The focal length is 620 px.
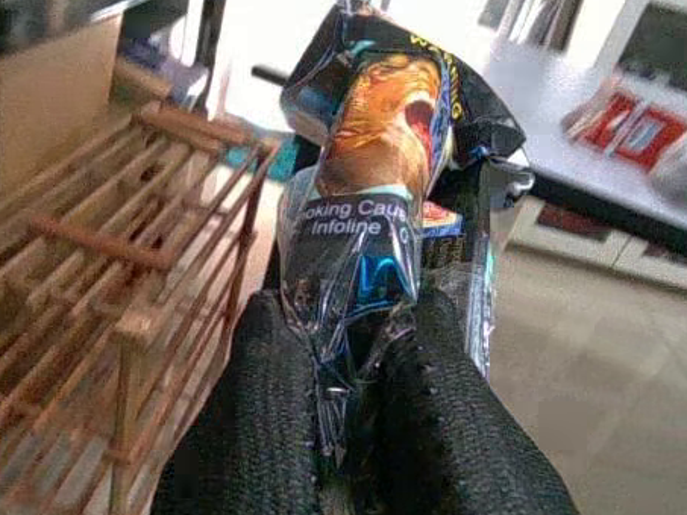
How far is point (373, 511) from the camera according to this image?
0.260ft

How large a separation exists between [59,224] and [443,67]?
576 mm

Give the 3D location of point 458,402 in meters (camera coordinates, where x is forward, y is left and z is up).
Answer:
(0.070, -0.013, -0.017)

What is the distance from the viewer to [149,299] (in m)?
0.57

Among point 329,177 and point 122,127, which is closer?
point 329,177

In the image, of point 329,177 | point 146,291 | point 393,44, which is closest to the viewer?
point 329,177

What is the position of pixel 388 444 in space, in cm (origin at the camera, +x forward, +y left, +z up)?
(7.3, -0.5, -2.3)

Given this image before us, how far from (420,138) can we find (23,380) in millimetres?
680

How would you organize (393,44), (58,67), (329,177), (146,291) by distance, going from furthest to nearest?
(58,67) → (146,291) → (393,44) → (329,177)

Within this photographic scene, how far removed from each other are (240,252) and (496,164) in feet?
3.02

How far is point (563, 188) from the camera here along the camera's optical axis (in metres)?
0.47

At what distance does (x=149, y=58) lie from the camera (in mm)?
1089

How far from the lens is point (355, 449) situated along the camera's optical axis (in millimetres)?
80

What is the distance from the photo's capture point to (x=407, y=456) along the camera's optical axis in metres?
0.07

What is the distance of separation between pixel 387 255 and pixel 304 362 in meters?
0.02

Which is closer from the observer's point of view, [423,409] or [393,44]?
[423,409]

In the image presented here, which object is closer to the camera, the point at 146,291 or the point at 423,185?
the point at 423,185

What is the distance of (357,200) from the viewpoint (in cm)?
8.8

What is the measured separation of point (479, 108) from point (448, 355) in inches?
2.59

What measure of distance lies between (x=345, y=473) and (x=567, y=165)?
18.26 inches

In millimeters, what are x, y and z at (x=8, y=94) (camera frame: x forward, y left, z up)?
(643, 370, 180)

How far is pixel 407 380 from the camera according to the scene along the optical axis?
75 mm

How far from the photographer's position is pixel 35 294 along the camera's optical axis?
53.1 cm
